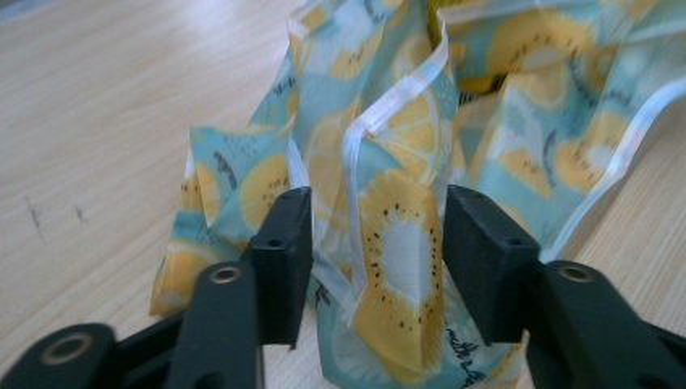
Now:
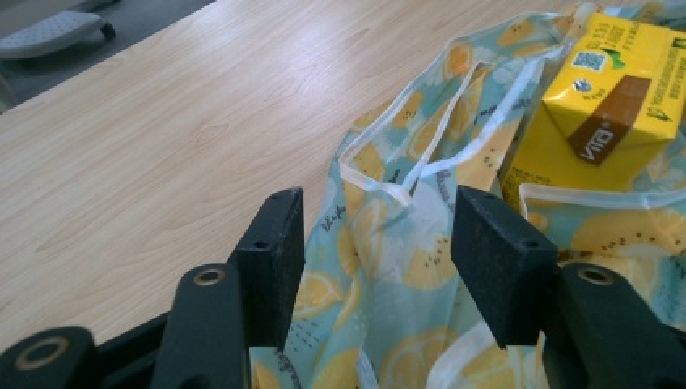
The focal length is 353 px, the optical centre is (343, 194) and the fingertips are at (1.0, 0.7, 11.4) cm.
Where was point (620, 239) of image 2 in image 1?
[522, 47]
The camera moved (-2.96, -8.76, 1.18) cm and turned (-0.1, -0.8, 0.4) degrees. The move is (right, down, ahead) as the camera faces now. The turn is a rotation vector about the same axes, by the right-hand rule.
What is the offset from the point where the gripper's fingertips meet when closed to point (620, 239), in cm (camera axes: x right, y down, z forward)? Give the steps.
In image 1: (522, 47)
Lens distortion: small
Without the rotation = (522, 47) rotated by (0.1, 0.8, -0.4) degrees = (527, 44)
Disparity in y = 44 - 239 = -195 px
Pixels from centre = 44 - 194 = -150 px
Depth = (focal length * move down - pixels from centre * move ahead) / disparity = (353 * (-8.76) - (-150) * 1.18) / (-195) = (-3092.28 - (-177)) / (-195) = -2915.28 / (-195) = 15.0 cm
Right of the camera ~ 12.0 cm
Down from the camera ~ 1.9 cm
From the fingertips = (right, down, depth) - fingertips = (12.0, 1.9, 15.0) - (1.0, 0.7, 11.4) = (11.0, 1.2, 3.6) cm
Between the fingers? no
